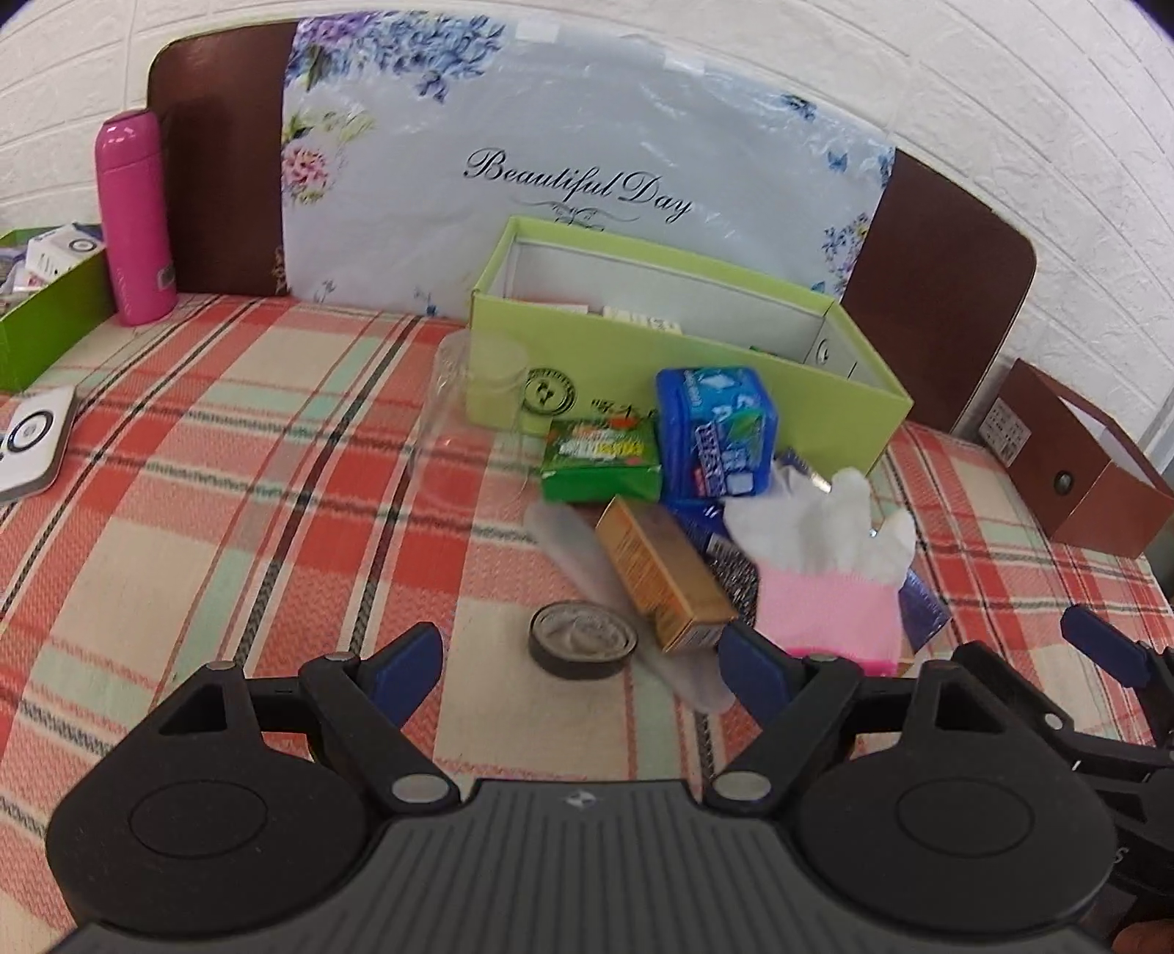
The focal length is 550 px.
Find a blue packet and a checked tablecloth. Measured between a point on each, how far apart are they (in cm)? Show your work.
Blue packet: pixel (716, 434), depth ≈ 25.8 cm
Checked tablecloth: pixel (241, 527), depth ≈ 23.9 cm
Offset in the image plane ≈ 24.2 cm
Depth offset = 25.8 - 23.9 = 1.9 cm
Straight-line distance = √(offset in the image plane² + depth offset²) = √(24.2² + 1.9²) = 24.3 cm
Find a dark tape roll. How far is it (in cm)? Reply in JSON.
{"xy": [582, 638], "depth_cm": 22.4}
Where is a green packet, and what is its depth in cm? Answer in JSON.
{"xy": [600, 459], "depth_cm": 27.9}
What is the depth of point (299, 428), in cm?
29.5
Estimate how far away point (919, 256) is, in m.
0.379
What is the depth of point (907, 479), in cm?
39.7
